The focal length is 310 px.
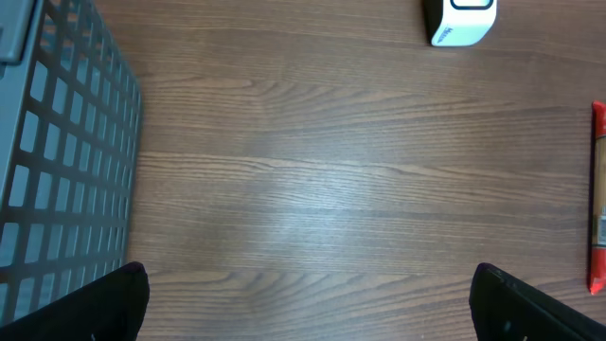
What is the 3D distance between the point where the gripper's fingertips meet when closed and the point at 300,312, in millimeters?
356

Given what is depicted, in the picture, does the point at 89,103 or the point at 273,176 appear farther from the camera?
the point at 273,176

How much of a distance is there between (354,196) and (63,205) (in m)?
0.339

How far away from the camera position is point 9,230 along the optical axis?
0.613ft

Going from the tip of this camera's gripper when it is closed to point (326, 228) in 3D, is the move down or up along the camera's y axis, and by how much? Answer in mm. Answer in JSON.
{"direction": "down", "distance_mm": 48}

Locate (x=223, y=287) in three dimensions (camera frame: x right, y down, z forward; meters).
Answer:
(-0.109, 0.155, 0.410)

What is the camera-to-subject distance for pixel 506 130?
505 mm

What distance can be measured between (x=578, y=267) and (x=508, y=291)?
557 millimetres

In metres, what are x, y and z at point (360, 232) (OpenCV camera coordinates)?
(0.079, 0.088, 0.445)

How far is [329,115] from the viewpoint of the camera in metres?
0.476

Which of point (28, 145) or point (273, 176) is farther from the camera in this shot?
point (273, 176)

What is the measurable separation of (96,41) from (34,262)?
0.200 meters

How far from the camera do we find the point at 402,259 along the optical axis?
1.455ft

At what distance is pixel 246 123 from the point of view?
45.9 centimetres

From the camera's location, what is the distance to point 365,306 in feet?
1.394

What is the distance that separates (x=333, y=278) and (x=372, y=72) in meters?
0.325

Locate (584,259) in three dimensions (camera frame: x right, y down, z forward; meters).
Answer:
(0.435, 0.137, 0.474)

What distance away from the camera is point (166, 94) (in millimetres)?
455

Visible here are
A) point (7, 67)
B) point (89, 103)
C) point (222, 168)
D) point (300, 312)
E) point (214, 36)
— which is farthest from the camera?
point (214, 36)

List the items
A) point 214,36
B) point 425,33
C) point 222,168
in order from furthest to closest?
1. point 425,33
2. point 214,36
3. point 222,168

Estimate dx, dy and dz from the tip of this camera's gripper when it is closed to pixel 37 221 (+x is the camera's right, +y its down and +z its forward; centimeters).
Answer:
(-18.4, 0.1, 11.5)

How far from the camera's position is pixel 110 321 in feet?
0.265

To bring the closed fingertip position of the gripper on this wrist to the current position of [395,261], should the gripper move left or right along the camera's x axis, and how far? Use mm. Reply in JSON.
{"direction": "right", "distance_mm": 130}

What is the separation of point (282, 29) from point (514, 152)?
1.404ft

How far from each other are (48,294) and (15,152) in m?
0.111

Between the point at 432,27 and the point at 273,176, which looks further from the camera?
the point at 432,27

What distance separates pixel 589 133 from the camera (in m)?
0.522
